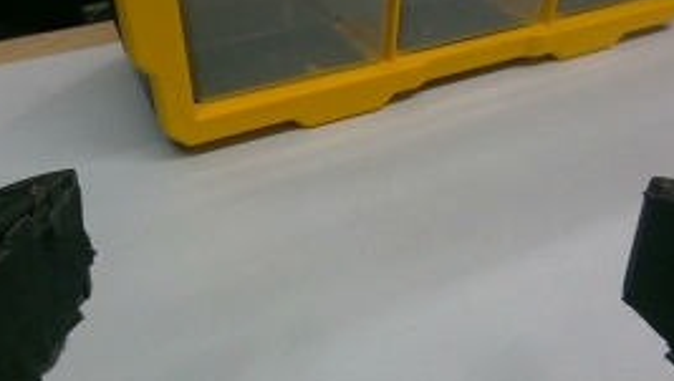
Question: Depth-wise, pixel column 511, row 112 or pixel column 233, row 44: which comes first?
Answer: Pixel column 233, row 44.

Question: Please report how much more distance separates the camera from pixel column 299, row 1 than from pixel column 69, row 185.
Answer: ~19.0 cm.

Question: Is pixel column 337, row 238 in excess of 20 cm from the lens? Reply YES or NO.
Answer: YES.

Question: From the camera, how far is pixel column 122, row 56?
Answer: ~37.6 cm.

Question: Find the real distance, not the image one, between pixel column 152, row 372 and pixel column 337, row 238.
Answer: ~9.4 cm.

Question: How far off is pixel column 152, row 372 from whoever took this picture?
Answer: ~19.1 cm.

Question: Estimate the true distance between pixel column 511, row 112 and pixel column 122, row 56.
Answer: ~26.3 cm.

